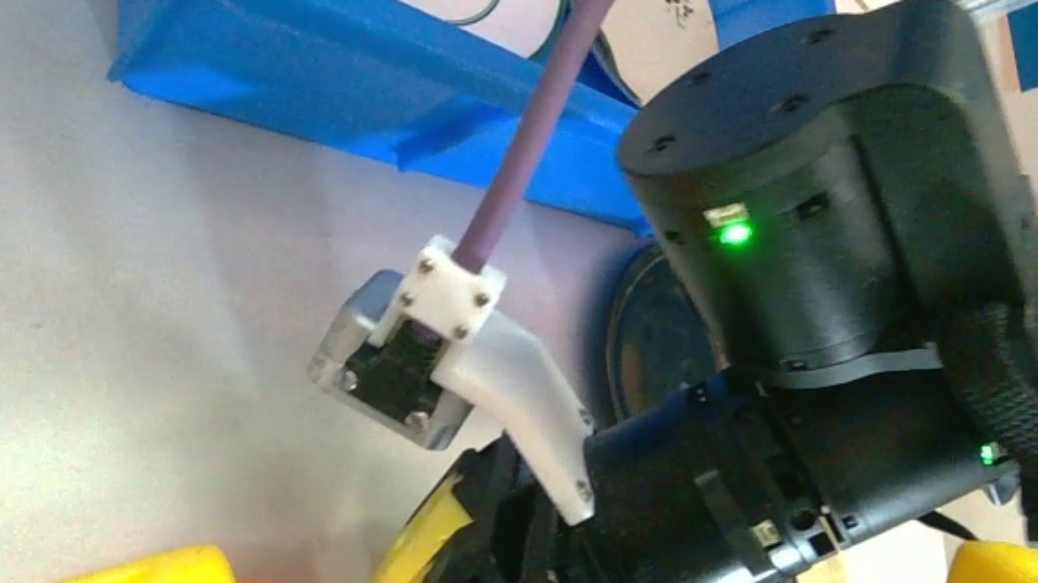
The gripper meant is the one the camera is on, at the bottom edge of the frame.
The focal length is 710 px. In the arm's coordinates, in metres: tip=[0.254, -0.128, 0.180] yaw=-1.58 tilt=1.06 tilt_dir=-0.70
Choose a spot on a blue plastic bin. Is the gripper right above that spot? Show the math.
Blue plastic bin: pixel (238, 29)
Where the gripper would land: (150, 555)
Gap right in the picture ≈ -0.021 m, ignoring height (the point only appears right of the landing spot because of the viewpoint)
Gap up in the picture ≈ 0.128 m
Picture right, in the arm's axes = (cos(yaw), sin(yaw)) = (cos(-1.58), sin(-1.58)) = (-0.009, -1.000)
Picture up, in the arm's axes = (-sin(yaw), cos(yaw)) = (1.000, -0.009)
Move = gap right * picture right + gap up * picture up = -0.021 * (-0.009, -1.000) + 0.128 * (1.000, -0.009) = (0.128, 0.020) m
Target = tip + move = (0.254, -0.128) + (0.128, 0.020) = (0.382, -0.108) m
Length of the move = sqrt(0.128^2 + 0.020^2) = 0.130 m
Lined up (within 0.02 m)? 0.130 >= 0.02, so no
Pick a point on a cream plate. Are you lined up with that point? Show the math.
Cream plate: pixel (657, 31)
Where the gripper would land: (150, 555)
Gap right in the picture ≈ 0.236 m
Gap up in the picture ≈ 0.303 m
Picture right, in the arm's axes = (cos(yaw), sin(yaw)) = (cos(-1.58), sin(-1.58)) = (-0.009, -1.000)
Picture up, in the arm's axes = (-sin(yaw), cos(yaw)) = (1.000, -0.009)
Move = gap right * picture right + gap up * picture up = 0.236 * (-0.009, -1.000) + 0.303 * (1.000, -0.009) = (0.301, -0.239) m
Target = tip + move = (0.254, -0.128) + (0.301, -0.239) = (0.555, -0.367) m
Length of the move = sqrt(0.301^2 + (-0.239)^2) = 0.384 m
Lined up (within 0.02 m)? 0.384 >= 0.02, so no
